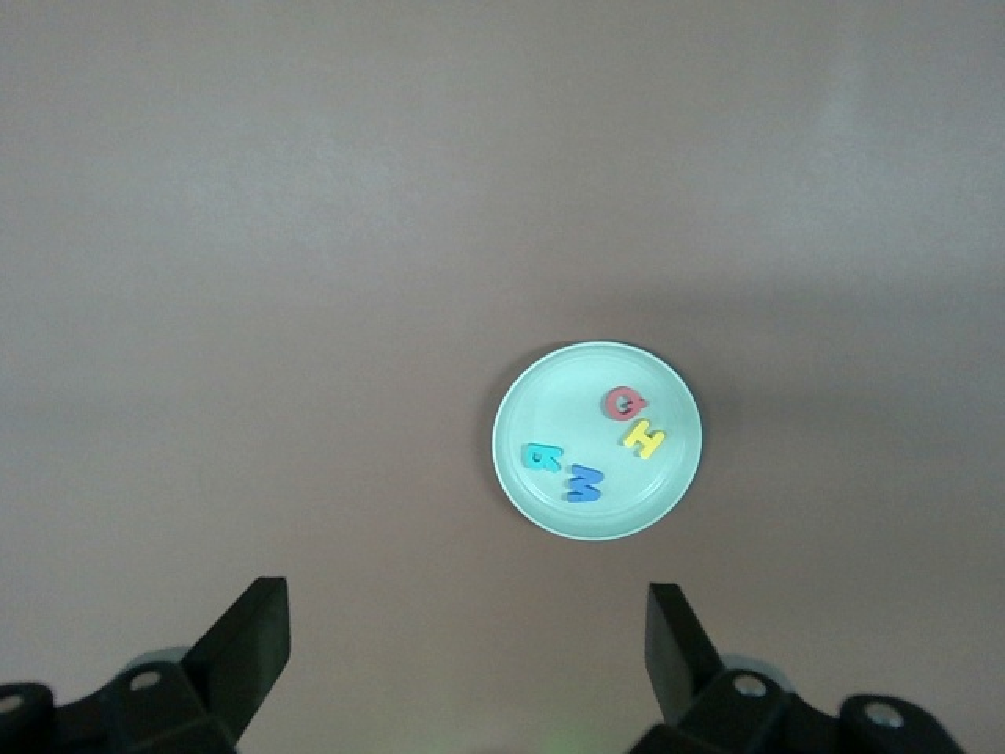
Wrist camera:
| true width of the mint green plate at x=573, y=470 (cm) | 20 |
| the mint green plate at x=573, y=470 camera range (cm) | 61 |
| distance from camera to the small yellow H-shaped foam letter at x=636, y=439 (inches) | 23 |
